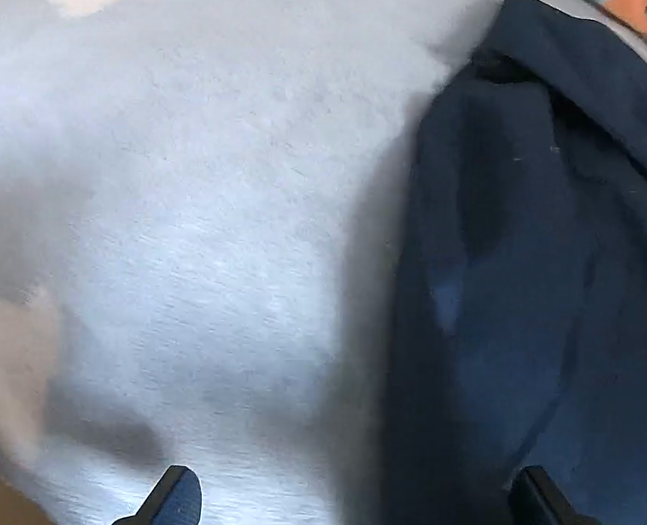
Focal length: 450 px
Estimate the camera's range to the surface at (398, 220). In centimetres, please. 17.9 centimetres.
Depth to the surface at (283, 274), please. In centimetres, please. 16.0 centimetres.
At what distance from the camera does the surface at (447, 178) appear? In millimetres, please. 174 millimetres.
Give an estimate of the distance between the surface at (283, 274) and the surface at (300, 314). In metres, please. 0.017 metres.
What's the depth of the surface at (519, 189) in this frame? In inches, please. 6.5 inches.
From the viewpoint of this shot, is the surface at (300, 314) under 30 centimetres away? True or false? True.
